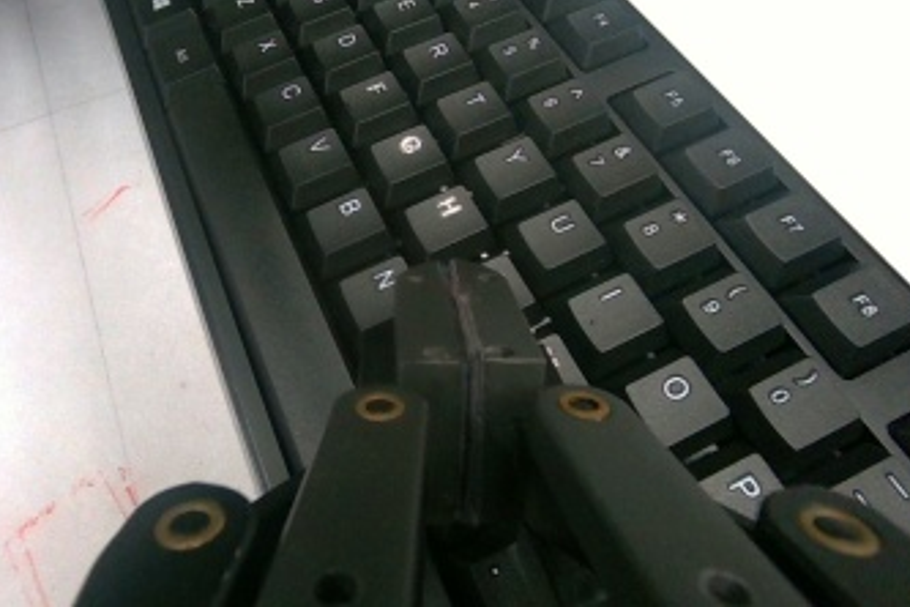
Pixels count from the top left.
What's the grasp width for the key located at (859, 321) in m? Just the number.
=> 0.02
Guess how far the keyboard is from the lens. (Unit: m) Just the number.
=> 0.14
Quick one: depth of the key located at (859, 321) in m? Just the number.
=> 0.11
